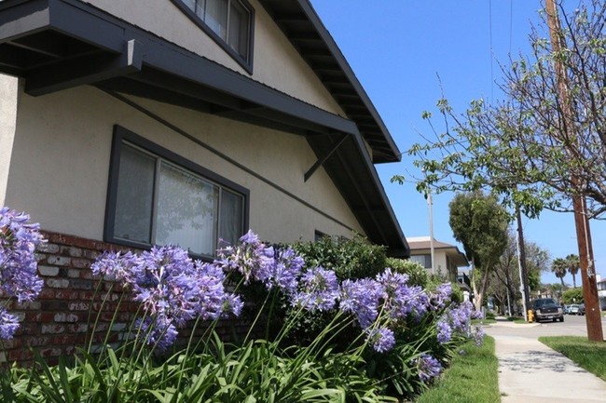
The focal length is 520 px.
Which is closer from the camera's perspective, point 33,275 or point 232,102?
point 33,275

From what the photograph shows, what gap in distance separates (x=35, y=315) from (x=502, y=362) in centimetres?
947

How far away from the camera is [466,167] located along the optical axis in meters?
10.2

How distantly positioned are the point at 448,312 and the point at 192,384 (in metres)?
6.12

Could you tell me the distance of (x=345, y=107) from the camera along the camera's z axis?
1341 cm

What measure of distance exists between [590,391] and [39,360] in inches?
283

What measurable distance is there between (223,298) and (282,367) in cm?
124

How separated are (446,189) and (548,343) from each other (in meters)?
7.48

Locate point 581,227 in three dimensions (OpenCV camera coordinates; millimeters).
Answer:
(7323, 687, 13641)

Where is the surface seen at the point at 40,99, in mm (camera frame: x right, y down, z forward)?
(-2363, -924, 4668)

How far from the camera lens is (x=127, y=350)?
5.27m

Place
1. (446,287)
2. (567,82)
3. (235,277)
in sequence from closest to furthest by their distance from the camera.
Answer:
(235,277) → (446,287) → (567,82)

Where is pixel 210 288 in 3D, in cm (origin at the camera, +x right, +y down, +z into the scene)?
(-65, 61, 362)

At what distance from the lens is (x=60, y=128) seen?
15.8ft

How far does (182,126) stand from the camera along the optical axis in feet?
22.2

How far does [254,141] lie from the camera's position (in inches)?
349

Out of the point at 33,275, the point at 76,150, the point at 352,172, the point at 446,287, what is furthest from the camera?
the point at 352,172

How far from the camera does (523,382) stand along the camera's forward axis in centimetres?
819

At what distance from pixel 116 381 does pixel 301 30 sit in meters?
8.40

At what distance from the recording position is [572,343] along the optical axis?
553 inches

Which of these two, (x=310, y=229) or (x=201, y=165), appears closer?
(x=201, y=165)

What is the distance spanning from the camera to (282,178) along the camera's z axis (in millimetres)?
9875

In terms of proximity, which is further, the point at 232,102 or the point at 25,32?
the point at 232,102
